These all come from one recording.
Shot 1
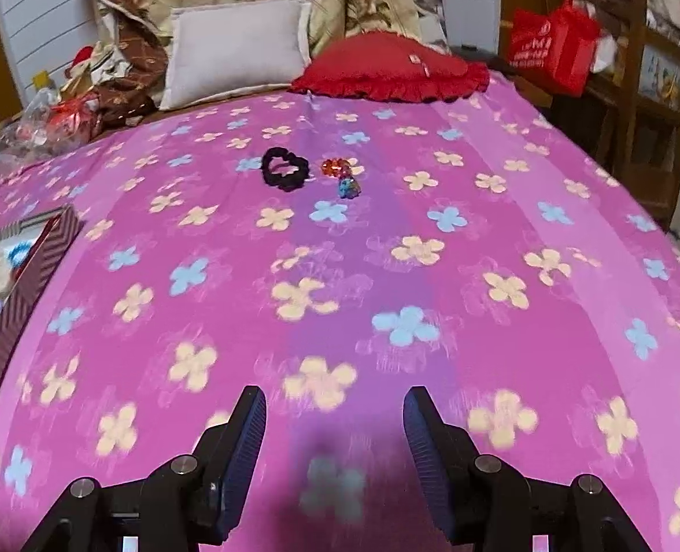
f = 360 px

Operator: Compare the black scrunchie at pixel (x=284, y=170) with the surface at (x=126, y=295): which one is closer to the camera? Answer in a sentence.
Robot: The closer one is the surface at (x=126, y=295).
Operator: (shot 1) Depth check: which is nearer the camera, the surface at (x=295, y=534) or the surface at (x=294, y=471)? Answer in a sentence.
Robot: The surface at (x=295, y=534) is closer.
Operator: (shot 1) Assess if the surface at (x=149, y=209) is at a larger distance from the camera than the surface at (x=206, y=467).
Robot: Yes
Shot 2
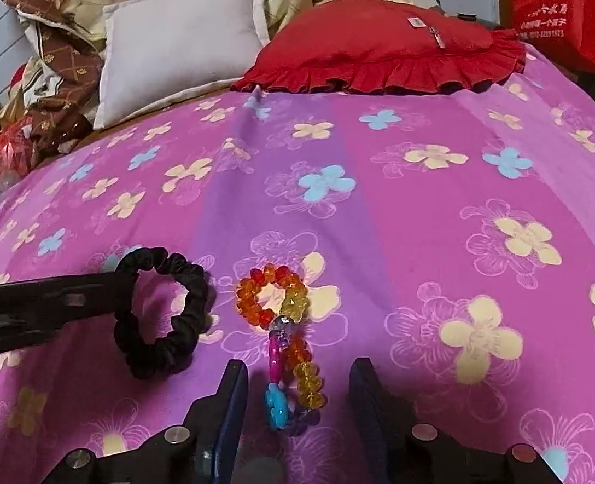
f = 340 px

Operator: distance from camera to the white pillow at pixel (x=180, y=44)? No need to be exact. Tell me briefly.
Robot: About 577 mm.
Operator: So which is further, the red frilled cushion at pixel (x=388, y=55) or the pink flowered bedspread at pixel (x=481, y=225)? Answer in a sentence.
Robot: The red frilled cushion lies farther out.
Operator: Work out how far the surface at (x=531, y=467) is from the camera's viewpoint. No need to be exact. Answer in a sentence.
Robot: The surface at (x=531, y=467) sits about 57 mm away.
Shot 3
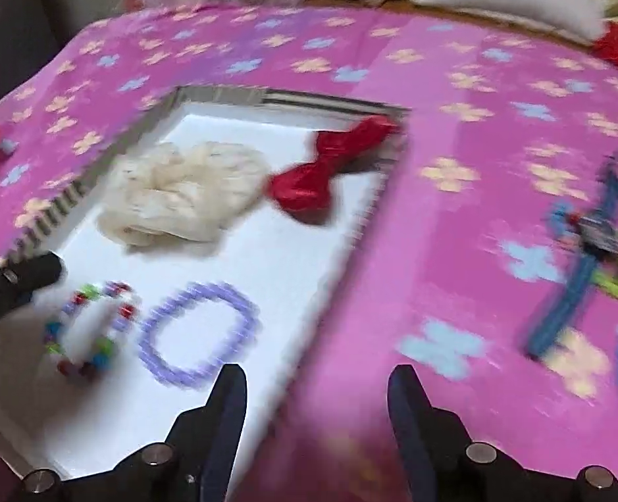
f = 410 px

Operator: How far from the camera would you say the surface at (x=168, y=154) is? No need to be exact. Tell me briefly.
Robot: 286 mm or so.
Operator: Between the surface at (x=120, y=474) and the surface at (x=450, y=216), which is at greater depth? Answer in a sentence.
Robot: It's the surface at (x=450, y=216).
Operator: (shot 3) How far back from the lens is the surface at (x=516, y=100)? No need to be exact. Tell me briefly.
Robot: 374 mm from the camera.
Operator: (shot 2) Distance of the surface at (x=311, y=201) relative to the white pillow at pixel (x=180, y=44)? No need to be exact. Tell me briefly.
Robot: ~585 mm
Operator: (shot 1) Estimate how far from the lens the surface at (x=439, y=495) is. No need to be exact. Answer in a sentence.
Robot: I'd estimate 79 mm.
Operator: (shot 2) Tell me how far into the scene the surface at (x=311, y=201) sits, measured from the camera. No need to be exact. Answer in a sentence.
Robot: It's 211 mm away.
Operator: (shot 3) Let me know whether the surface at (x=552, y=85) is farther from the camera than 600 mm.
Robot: No
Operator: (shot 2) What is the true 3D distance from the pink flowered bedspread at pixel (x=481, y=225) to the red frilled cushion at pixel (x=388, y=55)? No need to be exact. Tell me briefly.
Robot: Straight line: 257 mm.
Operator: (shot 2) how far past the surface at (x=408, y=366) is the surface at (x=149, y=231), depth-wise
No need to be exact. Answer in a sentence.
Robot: The gap is 103 mm.
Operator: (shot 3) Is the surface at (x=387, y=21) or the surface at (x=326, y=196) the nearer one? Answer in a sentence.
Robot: That would be the surface at (x=326, y=196).
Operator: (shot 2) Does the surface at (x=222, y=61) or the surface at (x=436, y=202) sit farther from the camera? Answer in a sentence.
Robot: The surface at (x=222, y=61) is further.
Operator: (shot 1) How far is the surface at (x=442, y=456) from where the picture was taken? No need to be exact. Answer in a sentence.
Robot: Its depth is about 86 mm.
